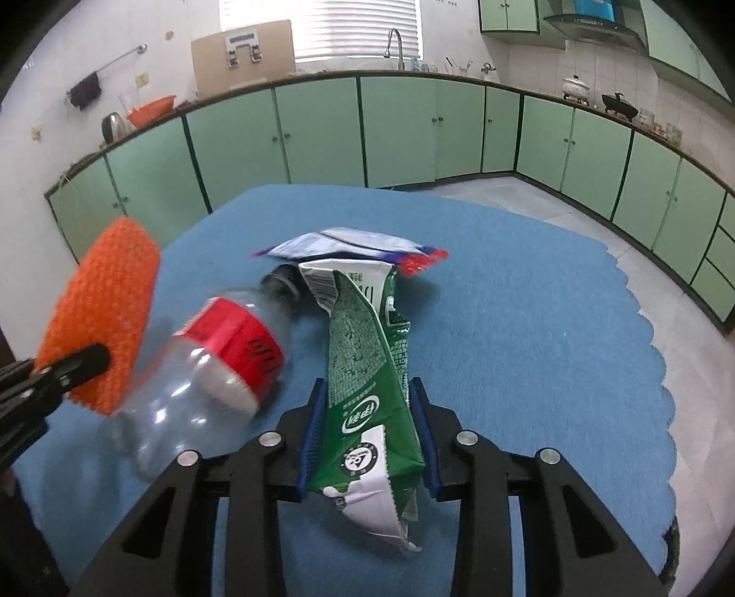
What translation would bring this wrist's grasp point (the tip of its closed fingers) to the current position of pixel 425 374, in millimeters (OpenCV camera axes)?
(32, -1, 29)

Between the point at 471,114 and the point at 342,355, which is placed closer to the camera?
the point at 342,355

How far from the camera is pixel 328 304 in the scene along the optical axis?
0.514 ft

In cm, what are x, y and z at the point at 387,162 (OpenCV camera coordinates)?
(11.4, -85.4, 144.3)

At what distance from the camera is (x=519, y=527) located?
0.086m

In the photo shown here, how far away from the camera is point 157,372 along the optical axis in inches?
4.06

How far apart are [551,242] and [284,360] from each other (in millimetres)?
278

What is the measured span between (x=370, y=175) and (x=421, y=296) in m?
1.475

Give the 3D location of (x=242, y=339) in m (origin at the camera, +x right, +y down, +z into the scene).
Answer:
(-0.060, 0.013, 0.126)

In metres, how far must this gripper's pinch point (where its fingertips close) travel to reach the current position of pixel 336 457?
0.051

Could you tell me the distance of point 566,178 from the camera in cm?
146.7

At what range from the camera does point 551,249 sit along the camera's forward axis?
0.237 meters

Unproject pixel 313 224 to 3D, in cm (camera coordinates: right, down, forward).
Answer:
(-6.1, -10.0, 30.4)

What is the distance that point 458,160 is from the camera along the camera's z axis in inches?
63.26

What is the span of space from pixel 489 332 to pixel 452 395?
55 millimetres

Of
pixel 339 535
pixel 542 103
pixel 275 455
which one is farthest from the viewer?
pixel 542 103

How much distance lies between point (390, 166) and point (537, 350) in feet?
5.123

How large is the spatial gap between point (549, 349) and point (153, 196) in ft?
5.027

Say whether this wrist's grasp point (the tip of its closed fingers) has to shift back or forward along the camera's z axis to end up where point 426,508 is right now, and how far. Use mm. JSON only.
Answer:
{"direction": "back", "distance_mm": 24}

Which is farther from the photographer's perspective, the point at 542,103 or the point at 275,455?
the point at 542,103

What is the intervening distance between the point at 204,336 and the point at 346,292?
73mm

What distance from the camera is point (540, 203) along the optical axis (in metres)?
1.535

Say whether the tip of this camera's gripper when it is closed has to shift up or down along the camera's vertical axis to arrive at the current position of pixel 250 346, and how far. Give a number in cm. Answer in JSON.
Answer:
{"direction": "up", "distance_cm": 2.0}

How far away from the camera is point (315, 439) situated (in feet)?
0.283

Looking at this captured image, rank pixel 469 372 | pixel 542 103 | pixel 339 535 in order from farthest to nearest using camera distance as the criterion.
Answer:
pixel 542 103 > pixel 469 372 > pixel 339 535

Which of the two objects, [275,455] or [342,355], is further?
[342,355]

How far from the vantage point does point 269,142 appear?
111.8cm
